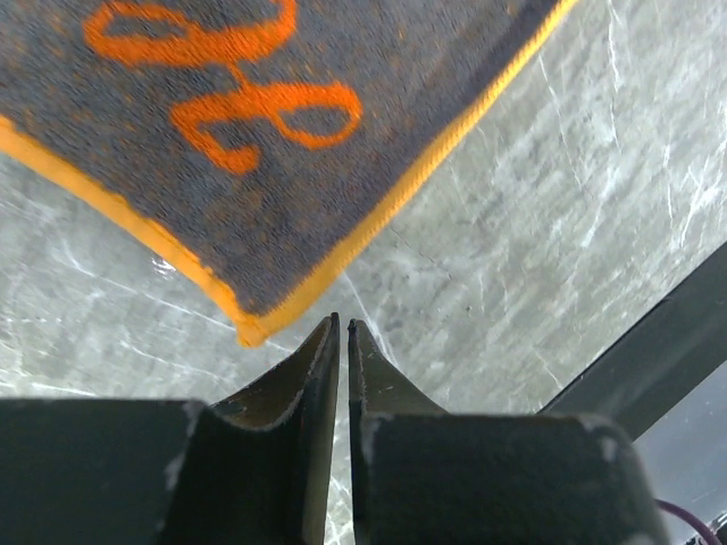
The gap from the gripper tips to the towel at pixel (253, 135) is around sixty-seven millimetres.
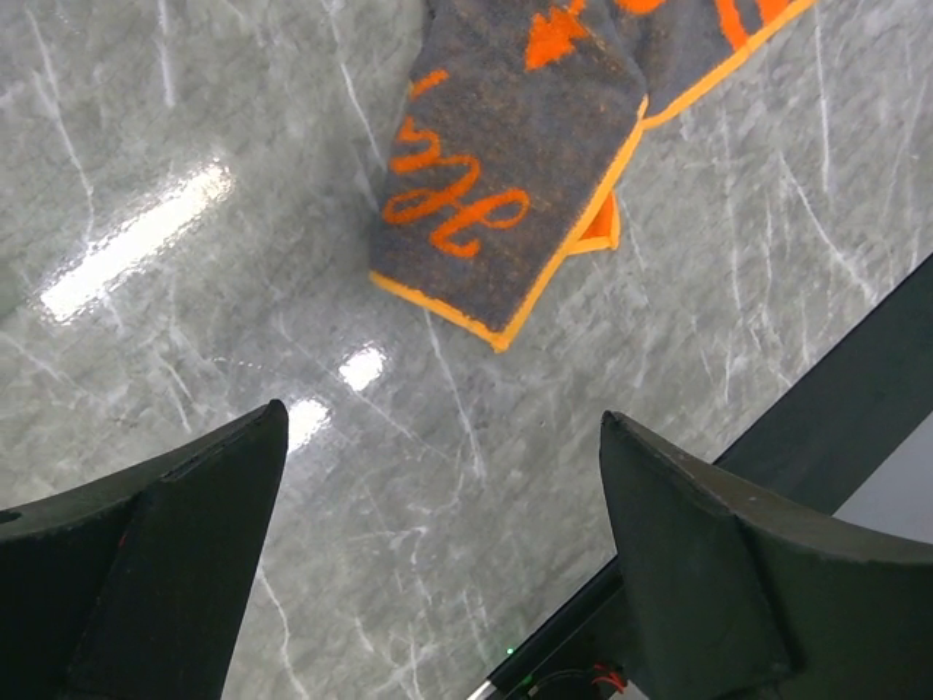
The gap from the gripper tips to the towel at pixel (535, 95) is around one hundred ninety-eight millimetres.
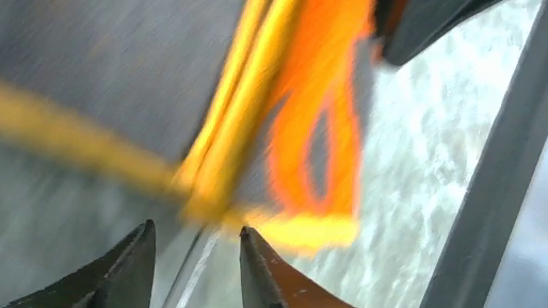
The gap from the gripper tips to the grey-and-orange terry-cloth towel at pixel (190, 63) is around sixty-two millimetres.
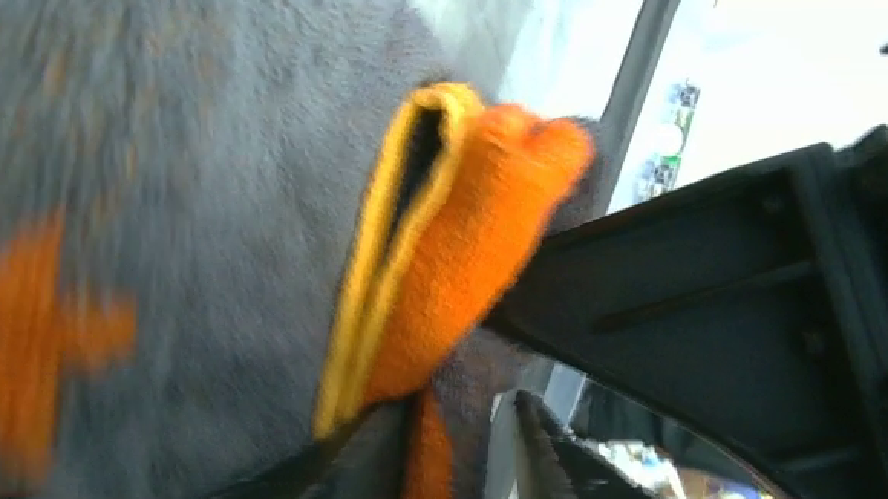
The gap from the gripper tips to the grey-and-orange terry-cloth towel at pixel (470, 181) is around fifty-four millimetres.
